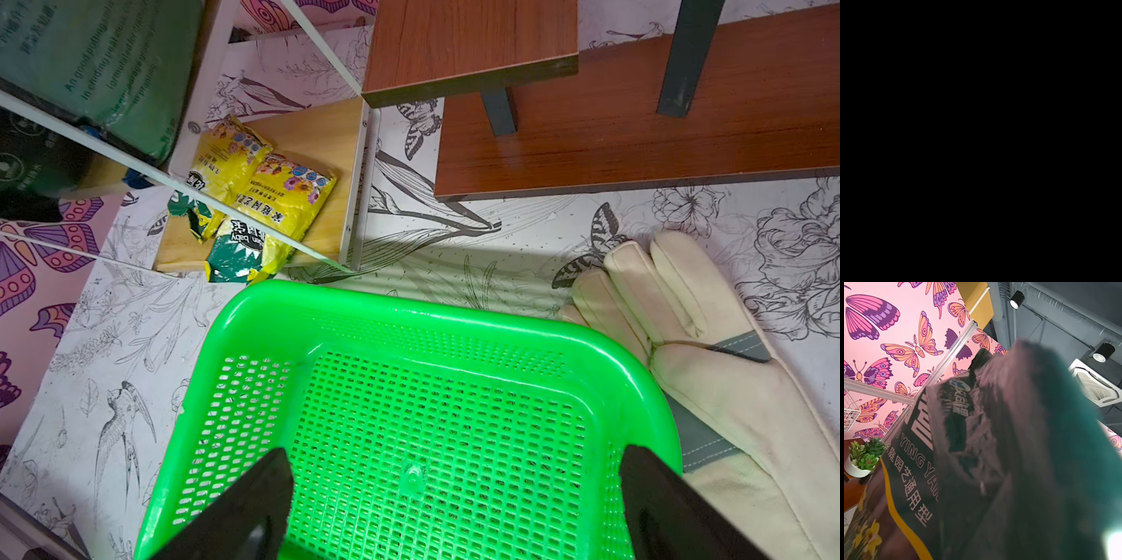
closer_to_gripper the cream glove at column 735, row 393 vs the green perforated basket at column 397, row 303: the green perforated basket
